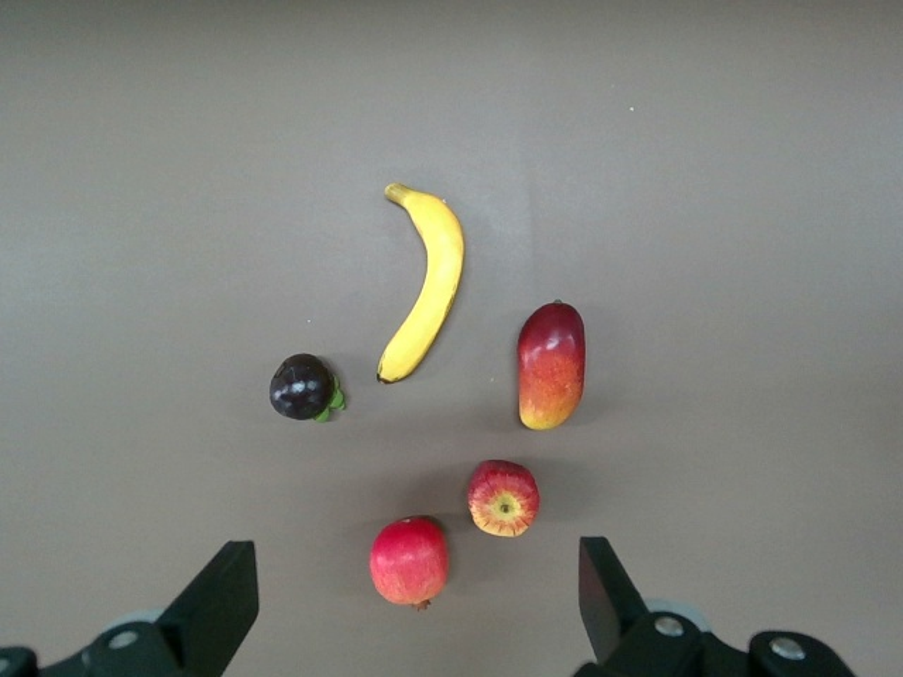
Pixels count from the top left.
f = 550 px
Looking from the camera, on which side of the dark purple round fruit at (301, 387) would you fail to find the apple, right or left?
left
Is it untrue that the mango is not left of the crowned fruit at (408, 559)?
no
Suppose the image is rotated 180 degrees. Which of the dark purple round fruit at (301, 387) or the banana would end up nearer the top edge?
the dark purple round fruit
Putting the apple into the spot the dark purple round fruit at (301, 387) currently occupies means moving it which way in the image, left or right?
left
Scanning the picture left to right like English text, which would you reach first, the crowned fruit at (408, 559) or the mango?
the crowned fruit
